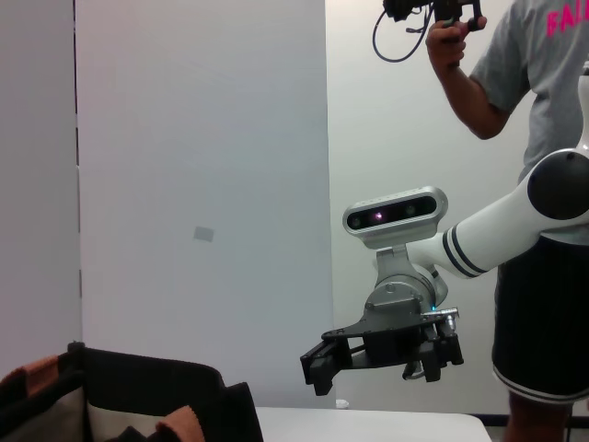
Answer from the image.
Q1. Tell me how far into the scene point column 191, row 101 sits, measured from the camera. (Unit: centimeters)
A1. 79.8 centimeters

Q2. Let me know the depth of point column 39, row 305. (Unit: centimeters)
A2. 72.0 centimeters

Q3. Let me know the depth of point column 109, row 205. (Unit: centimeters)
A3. 81.7 centimeters

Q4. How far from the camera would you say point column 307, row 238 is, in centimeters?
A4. 79.7 centimeters

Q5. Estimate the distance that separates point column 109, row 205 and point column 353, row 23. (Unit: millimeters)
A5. 1330 millimeters

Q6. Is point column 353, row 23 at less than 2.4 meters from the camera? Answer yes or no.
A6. yes

